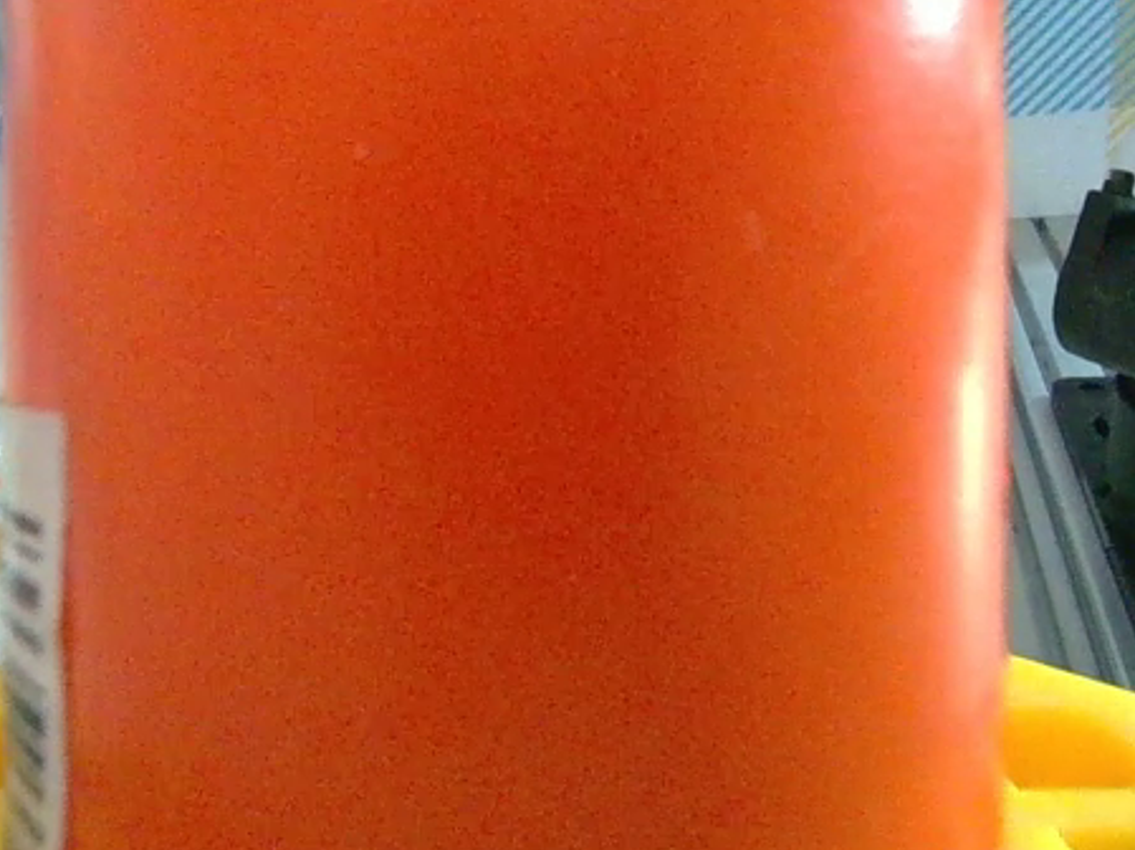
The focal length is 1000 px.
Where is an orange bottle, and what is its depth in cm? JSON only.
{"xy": [504, 130], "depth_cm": 4.4}
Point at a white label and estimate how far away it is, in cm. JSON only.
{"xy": [31, 552], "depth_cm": 5.2}
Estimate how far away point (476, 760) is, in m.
0.046
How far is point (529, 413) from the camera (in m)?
0.045
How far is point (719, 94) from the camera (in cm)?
4.6
